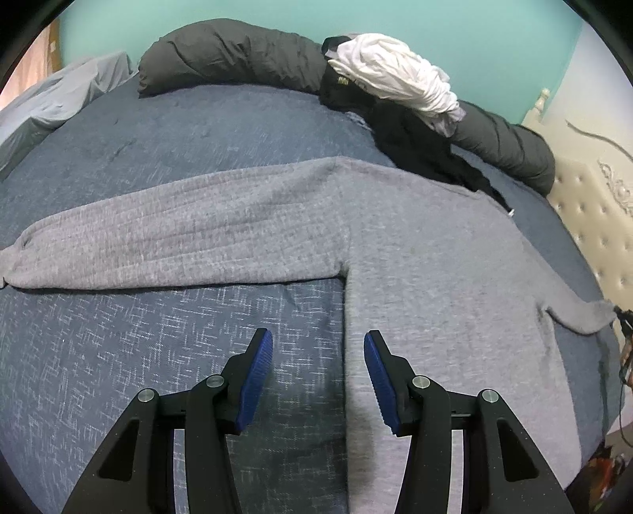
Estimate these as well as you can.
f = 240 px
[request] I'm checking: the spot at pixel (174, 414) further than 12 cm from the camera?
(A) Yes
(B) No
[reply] B
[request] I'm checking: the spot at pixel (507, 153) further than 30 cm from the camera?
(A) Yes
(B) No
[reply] A
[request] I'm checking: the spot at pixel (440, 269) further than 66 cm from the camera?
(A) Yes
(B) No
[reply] B
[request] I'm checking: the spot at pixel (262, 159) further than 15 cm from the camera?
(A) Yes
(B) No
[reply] A
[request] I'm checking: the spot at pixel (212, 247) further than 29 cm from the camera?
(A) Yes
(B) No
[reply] B
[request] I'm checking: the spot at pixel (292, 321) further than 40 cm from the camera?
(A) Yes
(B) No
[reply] B
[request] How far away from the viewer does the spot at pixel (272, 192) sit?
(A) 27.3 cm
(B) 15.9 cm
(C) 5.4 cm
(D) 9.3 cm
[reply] A
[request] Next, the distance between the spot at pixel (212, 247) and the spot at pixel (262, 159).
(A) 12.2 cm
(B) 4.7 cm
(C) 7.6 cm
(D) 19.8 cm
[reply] D
